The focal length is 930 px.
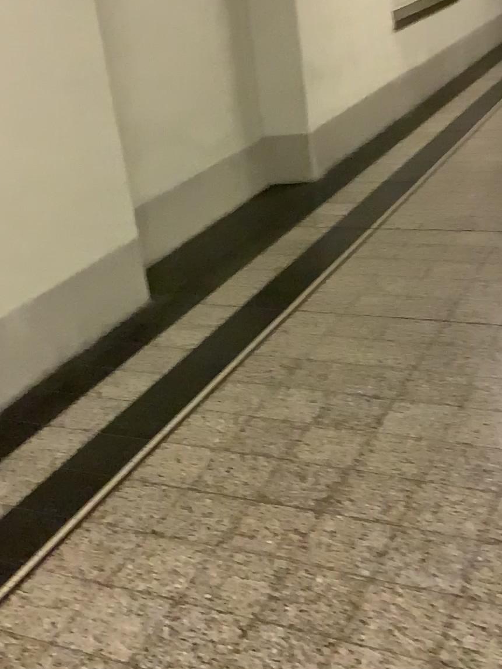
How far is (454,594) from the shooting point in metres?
2.08

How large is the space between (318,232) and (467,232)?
2.33 feet

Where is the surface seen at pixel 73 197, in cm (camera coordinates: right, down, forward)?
(-67, -52, 351)

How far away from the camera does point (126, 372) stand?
3342 millimetres

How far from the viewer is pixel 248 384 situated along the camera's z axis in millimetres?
3131

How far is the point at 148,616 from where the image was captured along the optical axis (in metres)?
2.14

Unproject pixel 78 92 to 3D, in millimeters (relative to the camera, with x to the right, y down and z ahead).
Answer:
(-657, -920, 3484)

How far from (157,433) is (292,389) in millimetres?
471

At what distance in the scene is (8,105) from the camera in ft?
10.2

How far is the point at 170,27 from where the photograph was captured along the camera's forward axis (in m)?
4.47

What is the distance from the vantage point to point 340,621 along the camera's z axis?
6.74ft

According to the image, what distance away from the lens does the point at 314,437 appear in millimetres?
2771

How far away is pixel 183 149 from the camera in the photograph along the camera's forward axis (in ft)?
15.4

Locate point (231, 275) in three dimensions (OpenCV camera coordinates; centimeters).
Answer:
(-9, -26, 410)

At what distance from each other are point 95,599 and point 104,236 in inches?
71.4

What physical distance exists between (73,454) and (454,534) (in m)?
1.18
